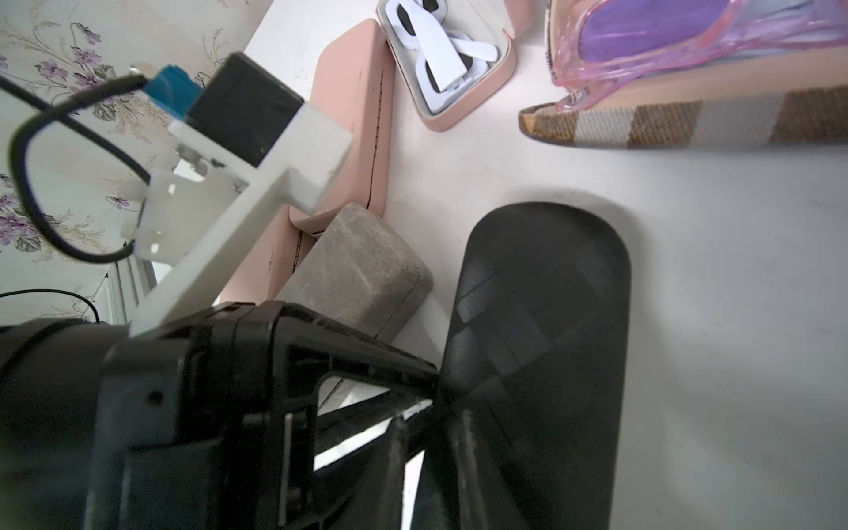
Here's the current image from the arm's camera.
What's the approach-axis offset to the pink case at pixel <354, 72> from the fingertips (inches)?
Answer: 7.0 in.
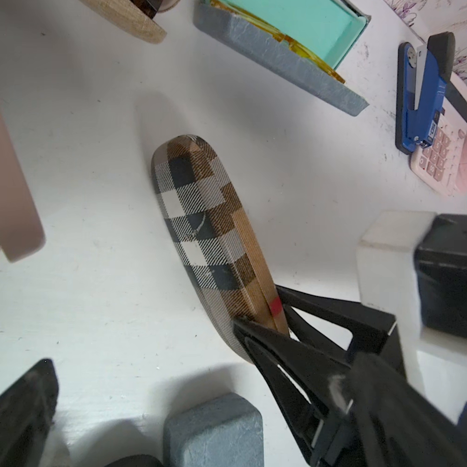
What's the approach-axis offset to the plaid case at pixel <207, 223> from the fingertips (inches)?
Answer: 3.9 in.
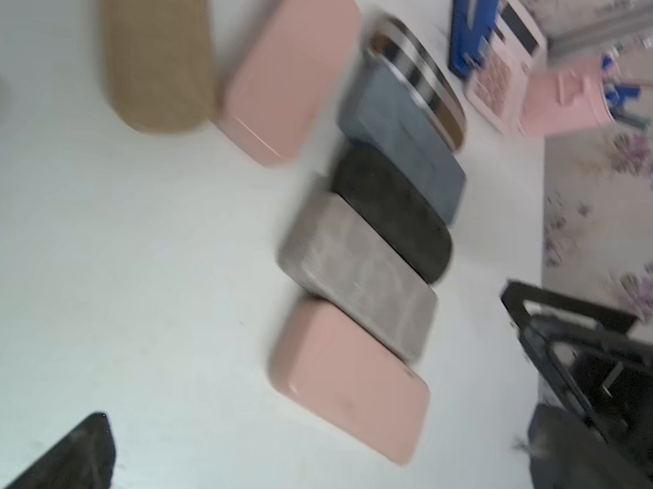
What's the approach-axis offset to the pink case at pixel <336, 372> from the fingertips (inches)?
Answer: 6.5 in.
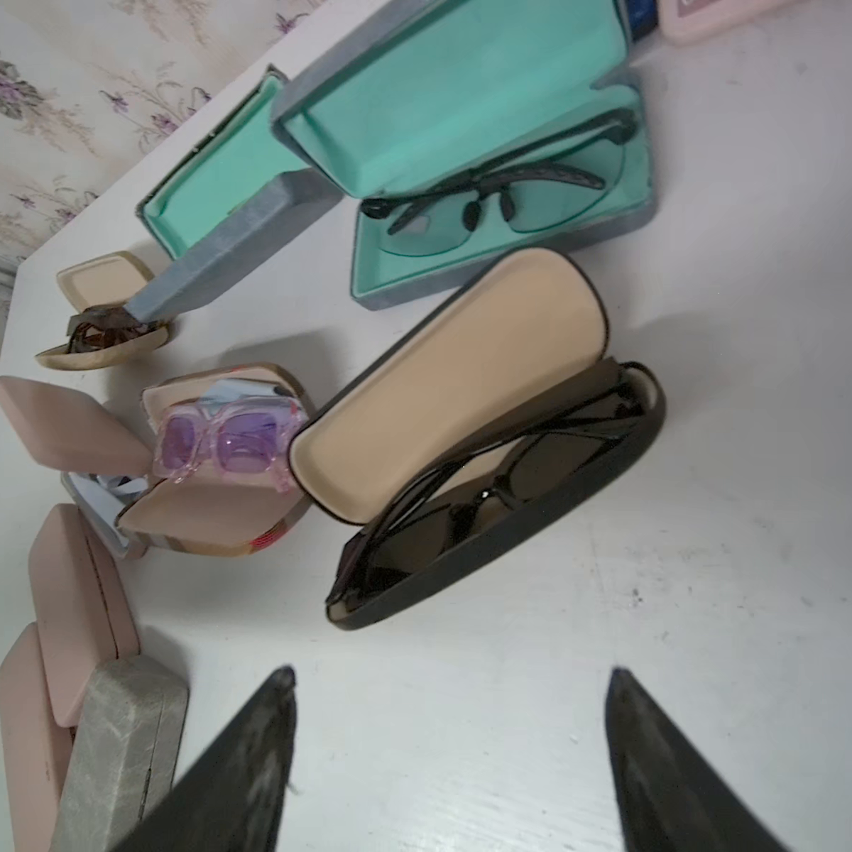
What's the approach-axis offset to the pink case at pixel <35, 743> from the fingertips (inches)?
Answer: 5.8 in.
